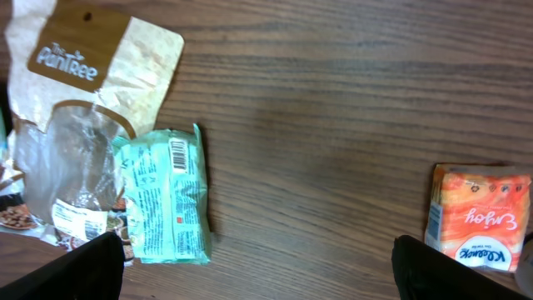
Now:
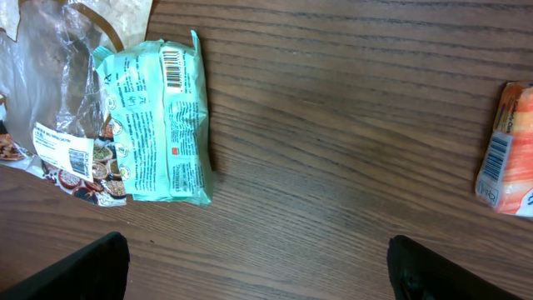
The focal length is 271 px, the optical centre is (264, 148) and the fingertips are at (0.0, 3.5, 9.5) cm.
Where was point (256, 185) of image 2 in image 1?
[248, 244]
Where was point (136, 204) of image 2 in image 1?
[140, 263]
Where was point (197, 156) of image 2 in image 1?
[199, 225]
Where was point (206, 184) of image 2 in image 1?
[207, 246]
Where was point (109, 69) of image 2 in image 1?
[125, 156]
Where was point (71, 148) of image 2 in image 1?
[87, 220]
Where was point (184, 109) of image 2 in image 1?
[188, 186]
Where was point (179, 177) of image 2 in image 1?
[183, 243]
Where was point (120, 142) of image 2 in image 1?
[132, 215]
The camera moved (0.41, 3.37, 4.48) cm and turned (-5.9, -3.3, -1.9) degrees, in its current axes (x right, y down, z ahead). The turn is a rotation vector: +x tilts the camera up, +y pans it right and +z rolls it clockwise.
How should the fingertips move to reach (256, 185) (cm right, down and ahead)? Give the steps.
Same point in image 1: (248, 244)
Lens distortion: small
Corrected for the turn = (248, 244) rotated by (5.9, 3.3, 1.9) degrees = (261, 213)
Disparity in y = 213 - 185 = 28 px
Pixels from centre = 213 - 148 = 65 px
Depth = (focal length · move down - pixels from centre · move ahead) / disparity = (271 · 3.37 - 65 · 4.48) / 28 = (913.27 - 291.2) / 28 = 622.07 / 28 = 22.2 cm
Right of the camera = (x - centre x) · depth / focal length = (256 - 264) · 22.2 / 271 = -0.7 cm
Down from the camera = (y - centre y) · depth / focal length = (185 - 148) · 22.2 / 271 = 3.0 cm
Offset = (right, down, depth) - fingertips = (-0.7, 3.0, 22.2) - (0.0, 3.5, 9.5) = (-0.7, -0.5, 12.7) cm
Between the fingers? no
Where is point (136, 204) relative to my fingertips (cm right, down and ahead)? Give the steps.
Same point in image 1: (140, 263)
Lens distortion: small
Corrected for the turn = (140, 263) rotated by (5.9, 3.3, 1.9) degrees = (159, 225)
Disparity in x = 159 - 136 = 23 px
Pixels from centre = 159 - 264 = -105 px
Depth = (focal length · move right - pixels from centre · move ahead) / disparity = (271 · 0.41 - (-105) · 4.48) / 23 = (111.11 - (-470.4)) / 23 = 581.51 / 23 = 25.3 cm
Right of the camera = (x - centre x) · depth / focal length = (136 - 264) · 25.3 / 271 = -11.9 cm
Down from the camera = (y - centre y) · depth / focal length = (204 - 148) · 25.3 / 271 = 5.2 cm
Offset = (right, down, depth) - fingertips = (-11.9, 5.2, 25.3) - (0.0, 3.5, 9.5) = (-11.9, 1.7, 15.8) cm
Between the fingers? no
